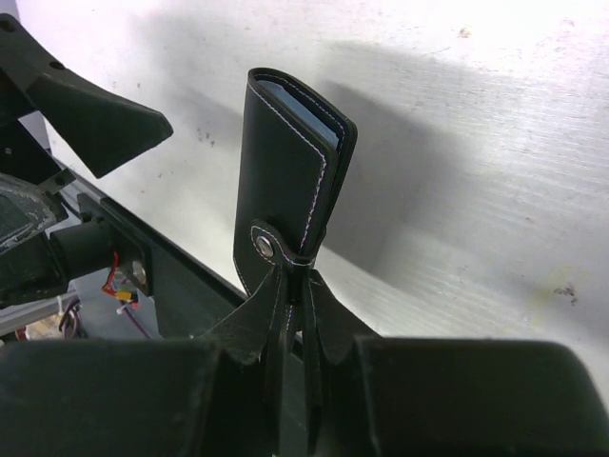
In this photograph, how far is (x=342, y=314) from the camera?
0.309ft

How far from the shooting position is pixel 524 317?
0.504 feet

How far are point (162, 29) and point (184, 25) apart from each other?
32 millimetres

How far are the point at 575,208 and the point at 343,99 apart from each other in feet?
0.36

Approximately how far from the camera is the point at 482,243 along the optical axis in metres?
0.16

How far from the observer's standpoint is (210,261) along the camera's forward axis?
326 mm

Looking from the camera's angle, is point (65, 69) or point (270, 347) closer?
point (270, 347)

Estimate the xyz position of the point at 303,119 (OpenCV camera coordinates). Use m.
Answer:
(0.000, -0.038, 0.133)

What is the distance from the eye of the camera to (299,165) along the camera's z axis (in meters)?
0.13

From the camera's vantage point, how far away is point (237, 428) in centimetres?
4.8

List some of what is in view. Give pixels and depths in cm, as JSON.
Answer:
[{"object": "card holder", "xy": [285, 181], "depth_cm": 13.4}]

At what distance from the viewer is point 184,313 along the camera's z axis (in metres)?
0.40

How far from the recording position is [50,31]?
17.48 inches

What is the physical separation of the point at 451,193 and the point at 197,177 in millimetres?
208

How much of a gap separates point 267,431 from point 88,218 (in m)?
0.52

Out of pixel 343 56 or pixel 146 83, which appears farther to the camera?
pixel 146 83

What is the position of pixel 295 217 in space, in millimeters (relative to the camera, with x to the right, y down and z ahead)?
(-3, -3, 134)

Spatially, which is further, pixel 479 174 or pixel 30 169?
pixel 30 169
